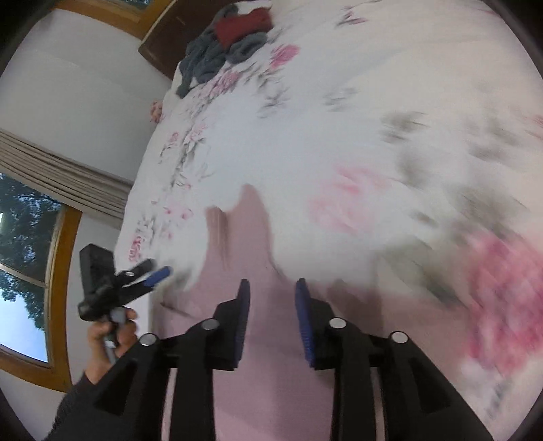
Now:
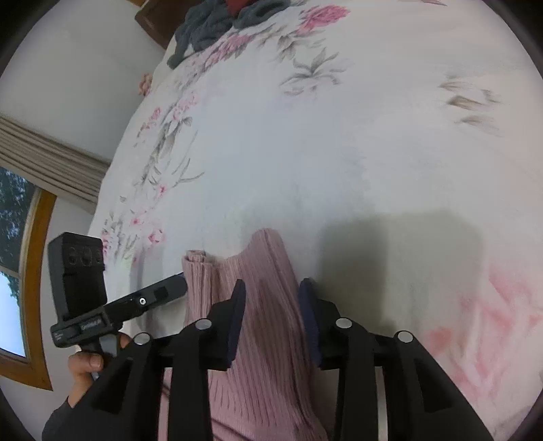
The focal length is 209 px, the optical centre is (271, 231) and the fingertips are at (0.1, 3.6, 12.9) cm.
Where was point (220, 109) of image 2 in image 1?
[224, 131]
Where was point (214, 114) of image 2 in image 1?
[221, 134]
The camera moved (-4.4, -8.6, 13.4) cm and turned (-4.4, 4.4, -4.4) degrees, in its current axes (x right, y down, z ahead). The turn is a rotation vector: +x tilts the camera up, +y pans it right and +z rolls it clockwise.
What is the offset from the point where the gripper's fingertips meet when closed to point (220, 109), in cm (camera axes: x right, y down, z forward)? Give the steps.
In image 1: (224, 131)
Lens distortion: too large to triangulate
Depth ≈ 25.8 cm
Right of the camera ≈ -7.3 cm
Down from the camera ≈ -17.7 cm
Offset = (right, down, depth) − fingertips = (-7.3, -17.7, 25.8) − (0.1, 3.6, 12.9) = (-7.4, -21.3, 12.9) cm
Would closing now pinch that exact spot? no
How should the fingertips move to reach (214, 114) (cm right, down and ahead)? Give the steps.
In image 1: (221, 134)
Lens distortion: too large to triangulate
Depth ≈ 26.5 cm
Right of the camera ≈ -8.4 cm
Down from the camera ≈ -17.3 cm
Offset = (right, down, depth) − fingertips = (-8.4, -17.3, 26.5) − (0.1, 3.6, 12.9) = (-8.5, -20.9, 13.6) cm
Would closing now pinch that exact spot? no
